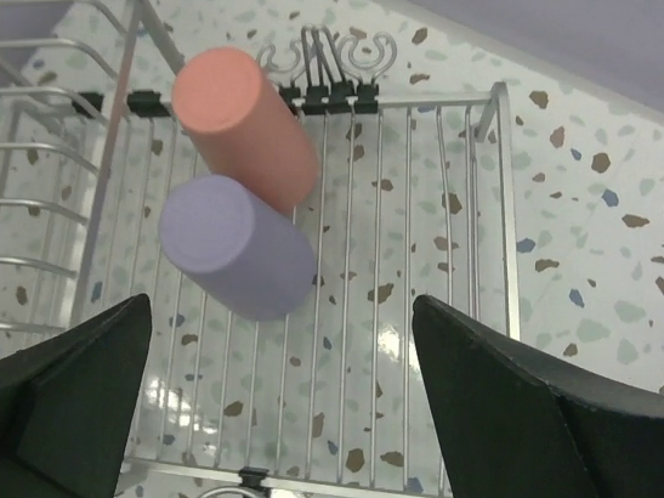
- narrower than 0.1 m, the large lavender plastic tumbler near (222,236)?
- Yes
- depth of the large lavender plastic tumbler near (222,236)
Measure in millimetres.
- Looks like 270 mm.
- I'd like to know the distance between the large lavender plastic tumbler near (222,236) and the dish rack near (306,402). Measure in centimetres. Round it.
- I'd say 20 cm.
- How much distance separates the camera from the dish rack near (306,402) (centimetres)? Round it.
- Around 41 cm.
